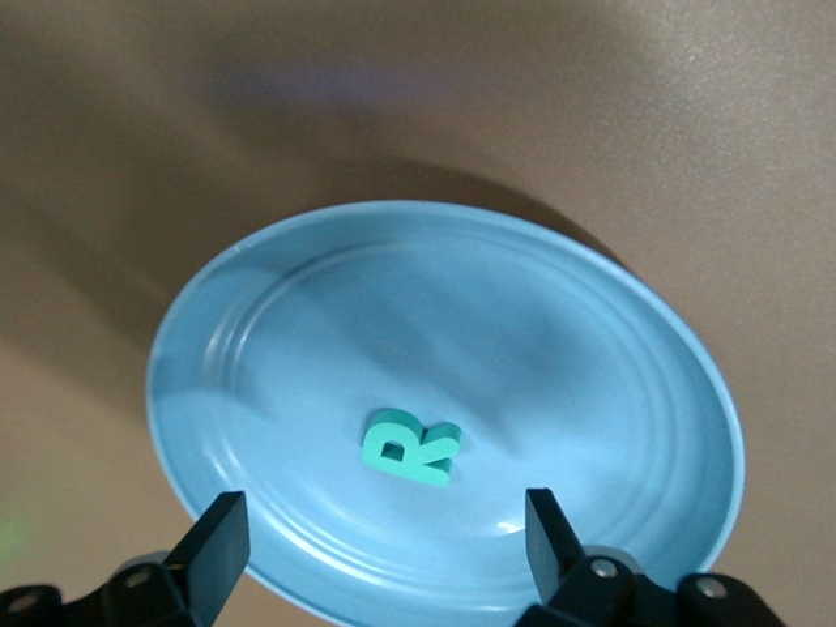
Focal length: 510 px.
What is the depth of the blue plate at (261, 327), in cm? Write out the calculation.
Real size ≈ 18.3 cm
Edges: (148, 414), (736, 414)
Size in pixels = 736 - 148 = 588 px
Distance = focal length × real size / size in pixels = 510 × 18.3 / 588 = 15.9 cm
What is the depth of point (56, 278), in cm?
18.7
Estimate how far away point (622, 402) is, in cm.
16.4
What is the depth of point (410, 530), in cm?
21.1
